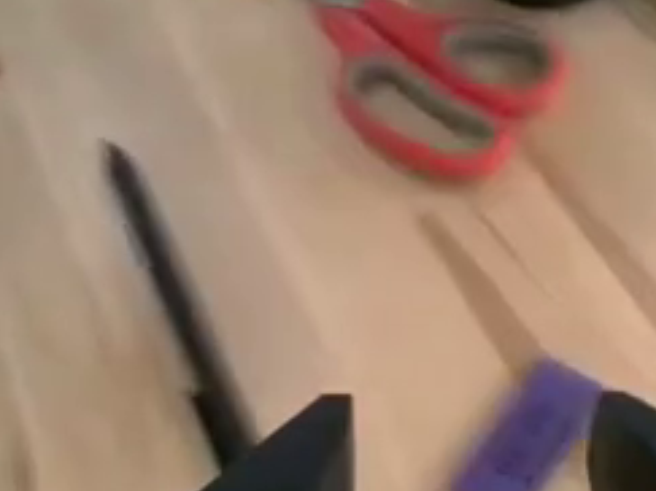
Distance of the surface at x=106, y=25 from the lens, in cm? I'd estimate 35.4 centimetres.
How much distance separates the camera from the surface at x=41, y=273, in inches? Depth: 11.5 inches.
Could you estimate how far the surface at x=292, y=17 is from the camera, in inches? The depth is 13.4 inches.
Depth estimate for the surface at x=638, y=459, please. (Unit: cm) 8.5 centimetres or so.
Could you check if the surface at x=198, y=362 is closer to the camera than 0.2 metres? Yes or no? no
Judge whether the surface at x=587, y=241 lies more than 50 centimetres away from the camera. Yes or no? no
